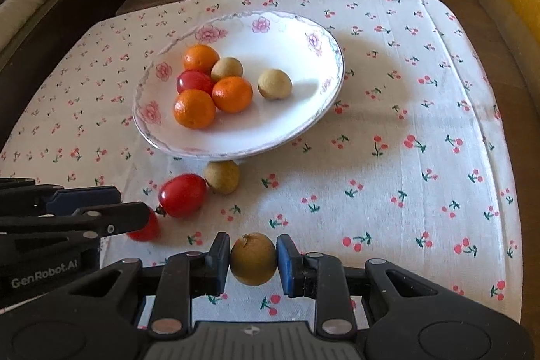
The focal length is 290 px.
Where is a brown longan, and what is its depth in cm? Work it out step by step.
Location: (252, 259)
Edges: (254, 232), (254, 286)
Apparent size = 286 - 232 = 54 px
True size ≈ 2.5 cm
Depth = focal length × true size / apparent size = 290 × 2.5 / 54 = 13.4 cm
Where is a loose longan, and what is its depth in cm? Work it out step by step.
Location: (222, 176)
Edges: (205, 179), (240, 177)
Apparent size = √((240 - 205)² + (179 - 177)²) = 35 px
True size ≈ 2.5 cm
Depth = focal length × true size / apparent size = 290 × 2.5 / 35 = 20.7 cm
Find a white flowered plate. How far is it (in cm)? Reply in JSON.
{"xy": [310, 120], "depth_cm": 19.1}
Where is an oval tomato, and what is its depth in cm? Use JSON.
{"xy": [182, 195], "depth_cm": 20.2}
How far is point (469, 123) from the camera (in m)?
0.194
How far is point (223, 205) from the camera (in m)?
0.216
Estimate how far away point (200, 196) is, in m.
0.207
